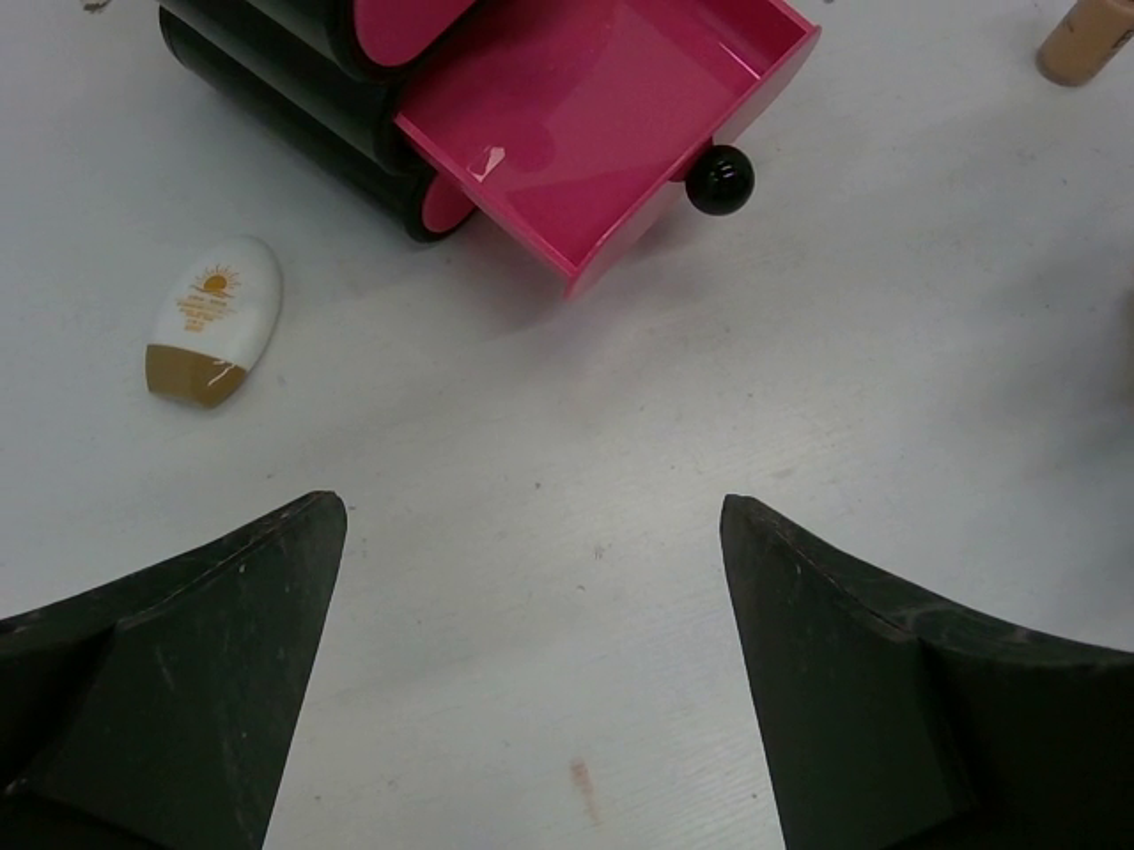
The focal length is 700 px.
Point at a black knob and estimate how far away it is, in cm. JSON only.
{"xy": [722, 177], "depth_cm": 30.4}
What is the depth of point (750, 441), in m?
0.36
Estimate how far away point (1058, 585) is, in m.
0.34
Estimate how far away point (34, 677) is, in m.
0.06
